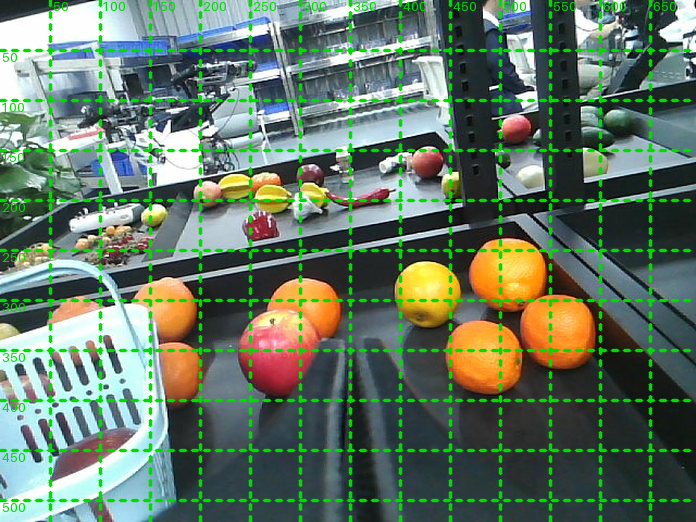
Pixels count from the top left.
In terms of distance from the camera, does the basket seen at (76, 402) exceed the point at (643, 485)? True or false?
True

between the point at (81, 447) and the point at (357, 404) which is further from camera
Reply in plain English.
The farther one is the point at (81, 447).

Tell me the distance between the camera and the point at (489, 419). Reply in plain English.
It's 52.1 centimeters away.

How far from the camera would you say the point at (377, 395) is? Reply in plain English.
Maybe 9.1 centimeters.

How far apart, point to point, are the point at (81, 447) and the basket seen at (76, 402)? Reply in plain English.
Approximately 8.8 centimeters.

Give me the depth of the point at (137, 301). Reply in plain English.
That's 78.2 centimeters.

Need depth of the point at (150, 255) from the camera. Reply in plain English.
Roughly 117.7 centimeters from the viewpoint.

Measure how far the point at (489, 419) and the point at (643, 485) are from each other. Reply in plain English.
Straight line: 13.9 centimeters.

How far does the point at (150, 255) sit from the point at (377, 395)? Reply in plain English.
Around 116.9 centimeters.

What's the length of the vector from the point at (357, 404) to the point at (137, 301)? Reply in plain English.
Roughly 74.8 centimeters.

